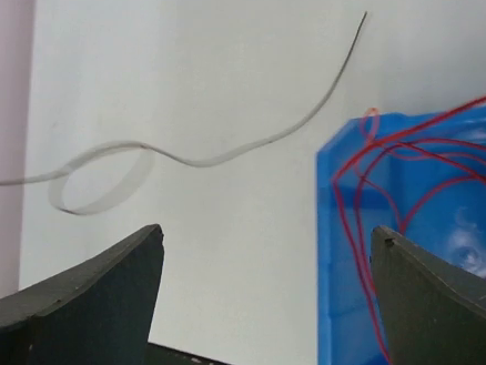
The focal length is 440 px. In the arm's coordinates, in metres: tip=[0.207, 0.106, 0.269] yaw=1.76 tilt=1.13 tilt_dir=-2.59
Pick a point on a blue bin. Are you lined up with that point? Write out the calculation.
Blue bin: pixel (465, 225)
Spot straight below the gripper: (456, 231)
Error right in the picture ~ 0.007 m
Error up in the picture ~ 0.005 m
Picture right, in the arm's axes = (cos(yaw), sin(yaw)) = (cos(1.76), sin(1.76)) = (-0.188, 0.982)
Picture up, in the arm's axes = (-sin(yaw), cos(yaw)) = (-0.982, -0.188)
Move = error right * picture right + error up * picture up = 0.007 * (-0.188, 0.982) + 0.005 * (-0.982, -0.188) = (-0.006, 0.006) m
Goal = tip + move = (0.207, 0.106) + (-0.006, 0.006) = (0.201, 0.112) m
Length of the move = sqrt((-0.006)**2 + 0.006**2) = 0.008 m
Lined up (within 0.02 m)? 0.008 < 0.02, so yes
